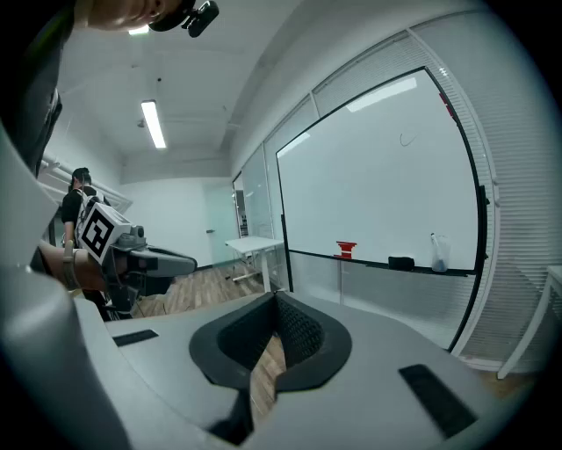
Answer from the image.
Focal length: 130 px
What depth would a depth sensor at the camera report for the surface at column 390, row 257 (mm)? Use a full sentence.
Answer: The estimated depth of the surface at column 390, row 257 from the camera is 508 millimetres.
The surface at column 227, row 157 or the surface at column 170, row 128, farther from camera? Use a full sentence.
Answer: Comparing how far the surface at column 227, row 157 and the surface at column 170, row 128 are from the camera, the farther is the surface at column 227, row 157.
What depth would a depth sensor at the camera report for the surface at column 353, row 157 (mm)? Use a full sentence.
Answer: From the lens, the surface at column 353, row 157 is about 611 millimetres away.
How far from the surface at column 339, row 208 is the surface at column 390, row 257 (mm)? Use a full sentence.
Answer: A straight line from the surface at column 390, row 257 to the surface at column 339, row 208 would be 372 millimetres long.
Can you tell if the surface at column 342, row 233 is more than 500 millimetres away from the camera?
Answer: Yes
